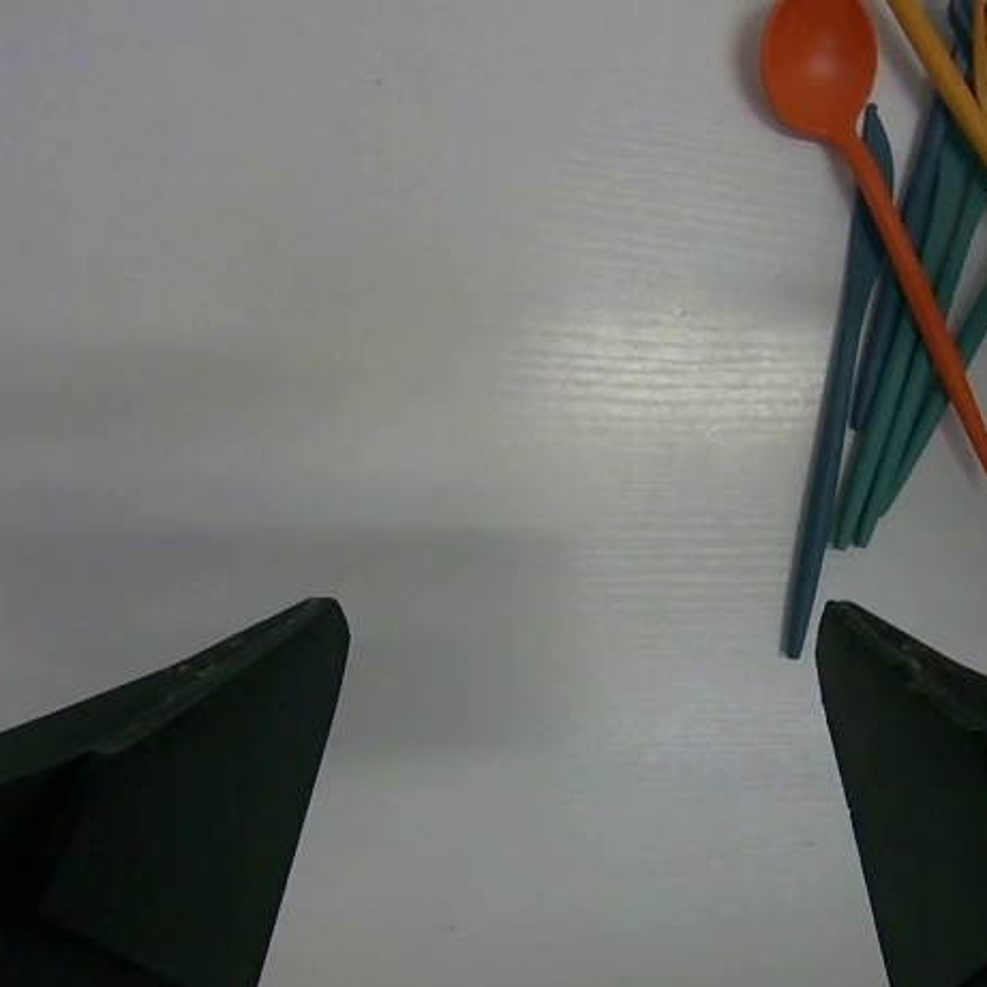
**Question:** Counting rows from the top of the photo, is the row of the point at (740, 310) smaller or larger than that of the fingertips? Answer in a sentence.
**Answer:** The row number is smaller for the point at (740, 310).

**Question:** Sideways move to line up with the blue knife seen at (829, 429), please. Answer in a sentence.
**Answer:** To be in line with the blue knife seen at (829, 429), the fingertips should slide 8 cm to the right.

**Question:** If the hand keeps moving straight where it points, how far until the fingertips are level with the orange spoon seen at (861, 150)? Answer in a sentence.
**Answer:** Along the tool axis, the orange spoon seen at (861, 150) sits beyond the tool tip by 18 cm.

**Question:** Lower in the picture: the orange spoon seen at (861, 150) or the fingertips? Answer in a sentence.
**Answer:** In the picture, the fingertips appear lower than the orange spoon seen at (861, 150).

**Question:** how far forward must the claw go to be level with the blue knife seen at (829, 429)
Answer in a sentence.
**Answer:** The remaining forward travel before the fingers are even with the blue knife seen at (829, 429) is 12 cm.

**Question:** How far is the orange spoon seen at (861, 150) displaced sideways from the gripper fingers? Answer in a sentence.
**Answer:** I need to move sideways to line up with the orange spoon seen at (861, 150), and the move is 9 cm to the right.

